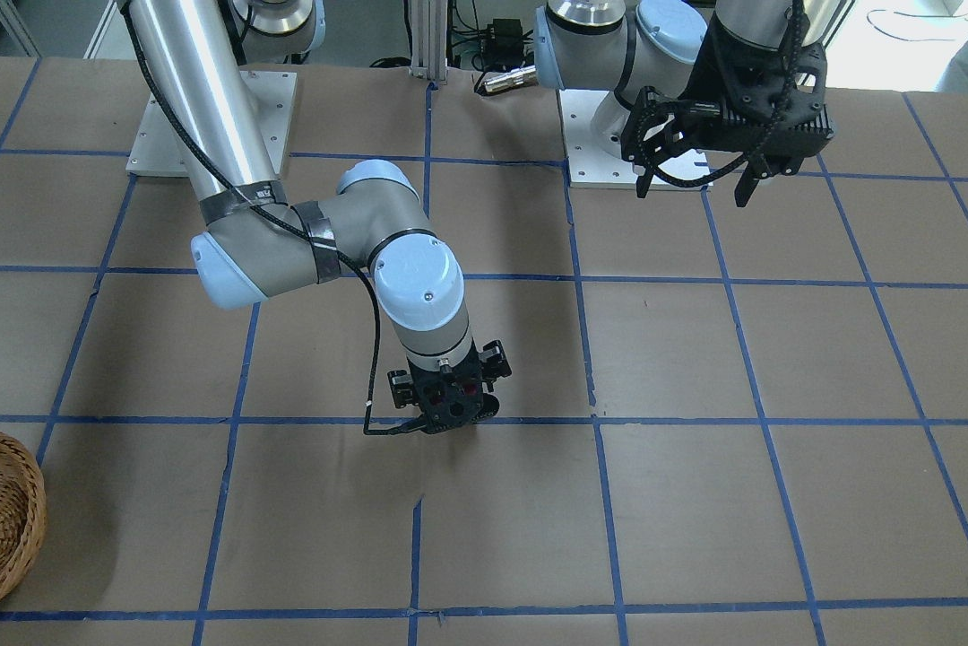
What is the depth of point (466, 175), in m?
1.082
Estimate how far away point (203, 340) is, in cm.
90.0
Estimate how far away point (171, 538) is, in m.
0.766
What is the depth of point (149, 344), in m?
0.896
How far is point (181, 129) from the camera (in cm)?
55.3
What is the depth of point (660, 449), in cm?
84.9
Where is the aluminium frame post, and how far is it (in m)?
(429, 18), 1.090 m
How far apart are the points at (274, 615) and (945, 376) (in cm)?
98.8
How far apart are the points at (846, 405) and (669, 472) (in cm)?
29.5
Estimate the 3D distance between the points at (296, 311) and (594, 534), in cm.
52.5
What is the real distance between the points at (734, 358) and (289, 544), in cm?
66.9
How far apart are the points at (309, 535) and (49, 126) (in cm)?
87.0
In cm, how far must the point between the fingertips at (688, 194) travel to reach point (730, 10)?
18.9
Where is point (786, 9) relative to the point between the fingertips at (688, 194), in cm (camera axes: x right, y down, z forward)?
-0.2, -7.8, -18.6
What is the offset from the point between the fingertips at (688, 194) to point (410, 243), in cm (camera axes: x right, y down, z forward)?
-25.7, 5.1, -3.2
